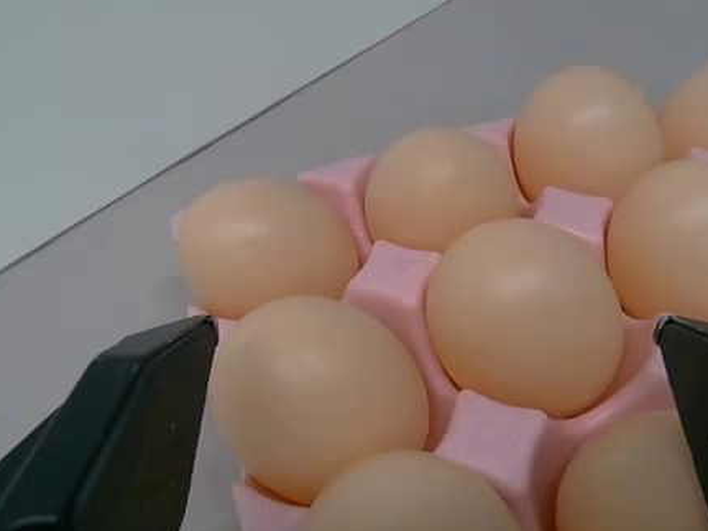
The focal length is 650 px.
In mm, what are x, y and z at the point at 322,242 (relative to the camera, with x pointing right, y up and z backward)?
(-7, 5, -154)

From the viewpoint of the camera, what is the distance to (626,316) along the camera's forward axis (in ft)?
0.464

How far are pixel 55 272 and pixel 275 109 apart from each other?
4.30 inches

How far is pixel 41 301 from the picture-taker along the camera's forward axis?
0.632 ft

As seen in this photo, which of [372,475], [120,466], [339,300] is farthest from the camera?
[339,300]

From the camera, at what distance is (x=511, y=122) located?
18.7 centimetres

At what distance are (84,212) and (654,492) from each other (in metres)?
0.194

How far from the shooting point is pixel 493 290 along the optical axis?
0.415 feet

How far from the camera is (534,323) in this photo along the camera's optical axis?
125 millimetres

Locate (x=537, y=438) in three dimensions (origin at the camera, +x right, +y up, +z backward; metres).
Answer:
(0.035, -0.033, -0.119)

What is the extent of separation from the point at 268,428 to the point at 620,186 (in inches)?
4.28

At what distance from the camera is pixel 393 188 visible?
0.156 metres

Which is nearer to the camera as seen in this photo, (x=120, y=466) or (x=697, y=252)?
(x=120, y=466)

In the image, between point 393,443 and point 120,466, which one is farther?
point 393,443

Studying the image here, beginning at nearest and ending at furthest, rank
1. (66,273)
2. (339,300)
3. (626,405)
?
(626,405) → (339,300) → (66,273)

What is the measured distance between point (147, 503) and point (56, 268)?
0.150 meters

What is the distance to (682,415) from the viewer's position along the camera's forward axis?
0.090 metres

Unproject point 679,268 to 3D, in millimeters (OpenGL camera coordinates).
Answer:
(69, -1, -134)

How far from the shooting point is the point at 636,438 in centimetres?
10.5

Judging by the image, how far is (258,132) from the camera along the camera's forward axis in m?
0.254

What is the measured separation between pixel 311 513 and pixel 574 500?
4.4cm

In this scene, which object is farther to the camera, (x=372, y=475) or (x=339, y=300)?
(x=339, y=300)

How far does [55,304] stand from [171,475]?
130mm
